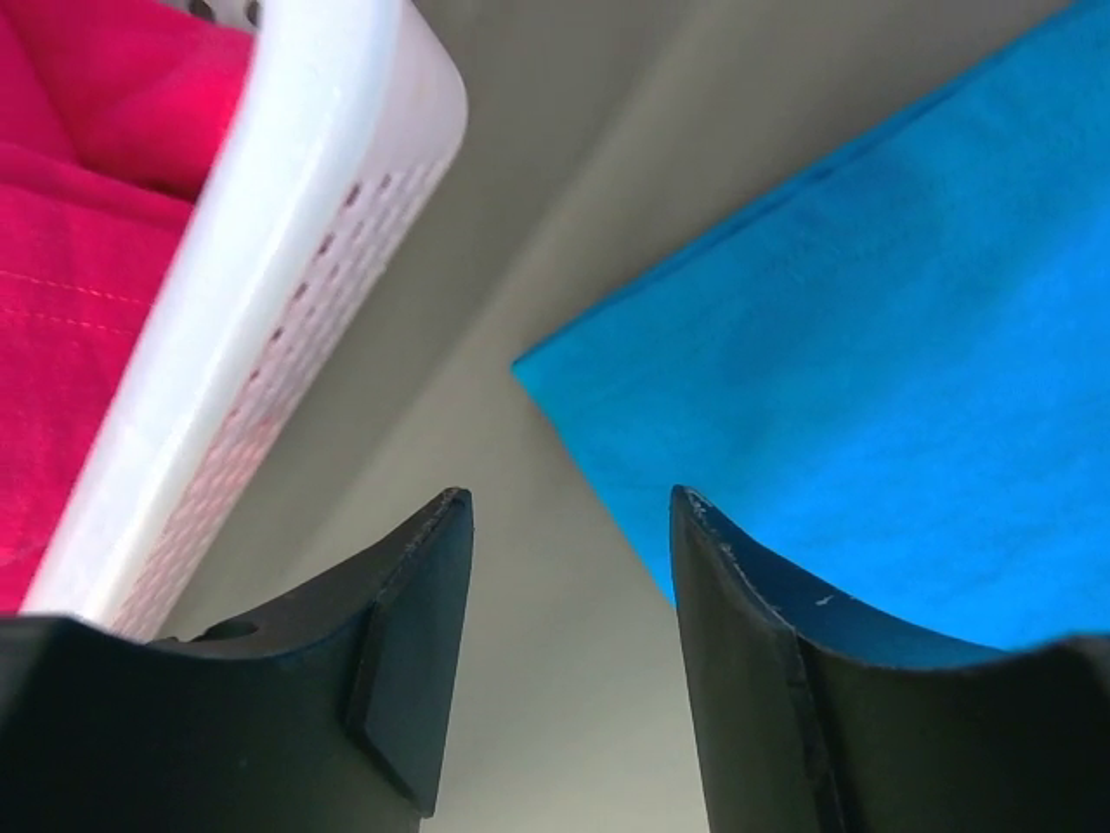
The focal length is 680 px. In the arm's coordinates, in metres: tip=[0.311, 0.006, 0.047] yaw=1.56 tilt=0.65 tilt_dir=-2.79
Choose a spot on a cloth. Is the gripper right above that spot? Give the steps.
Cloth: at (869, 365)
Going straight down, the gripper lands at: (604, 455)
Gap right in the image ≈ 0.063 m
Gap up in the image ≈ 0.028 m
Image right, in the arm's axes = (cos(yaw), sin(yaw)) = (cos(1.56), sin(1.56)) = (0.011, 1.000)
Image up, in the arm's axes = (-sin(yaw), cos(yaw)) = (-1.000, 0.011)
Move = gap right × image right + gap up × image up = 0.063 × (0.011, 1.000) + 0.028 × (-1.000, 0.011) = (-0.027, 0.063) m
New position = tip + move = (0.311, 0.006) + (-0.027, 0.063) = (0.284, 0.069) m
Distance to move = √((-0.027)² + 0.063²) = 0.069 m
Lined up (within 0.02 m)? 0.069 ≥ 0.02, so no
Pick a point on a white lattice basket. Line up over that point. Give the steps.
White lattice basket: at (349, 125)
Going straight down, the gripper lands at: (604, 455)
Gap right in the image ≈ -0.012 m
Gap up in the image ≈ 0.071 m
Image right, in the arm's axes = (cos(yaw), sin(yaw)) = (cos(1.56), sin(1.56)) = (0.011, 1.000)
Image up, in the arm's axes = (-sin(yaw), cos(yaw)) = (-1.000, 0.011)
Move = gap right × image right + gap up × image up = -0.012 × (0.011, 1.000) + 0.071 × (-1.000, 0.011) = (-0.071, -0.011) m
New position = tip + move = (0.311, 0.006) + (-0.071, -0.011) = (0.240, -0.005) m
Distance to move = √((-0.071)² + (-0.011)²) = 0.072 m
Already lined up (within 0.02 m)? 0.072 ≥ 0.02, so no
